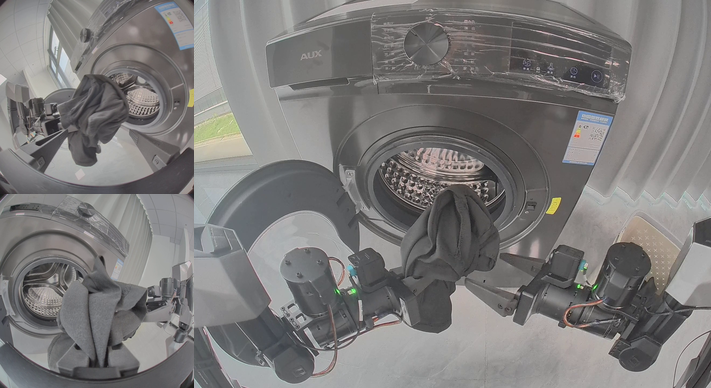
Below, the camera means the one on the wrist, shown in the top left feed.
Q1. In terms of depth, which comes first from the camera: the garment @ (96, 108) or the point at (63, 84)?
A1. the garment @ (96, 108)

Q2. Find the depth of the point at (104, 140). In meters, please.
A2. approx. 0.124 meters

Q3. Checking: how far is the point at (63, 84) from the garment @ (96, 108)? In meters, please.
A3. approx. 3.616 meters

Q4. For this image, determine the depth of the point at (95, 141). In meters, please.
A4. approx. 0.125 meters

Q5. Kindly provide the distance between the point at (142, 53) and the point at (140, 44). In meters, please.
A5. approx. 0.024 meters

